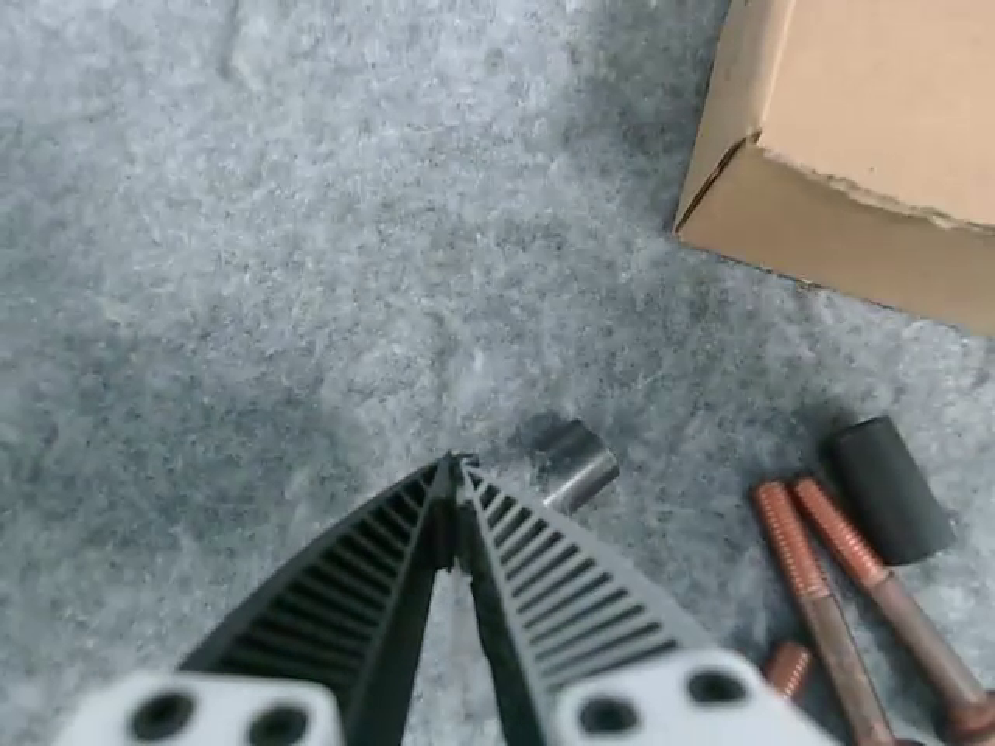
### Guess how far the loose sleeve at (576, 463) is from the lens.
16.0 cm

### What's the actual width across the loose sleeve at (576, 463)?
1.7 cm

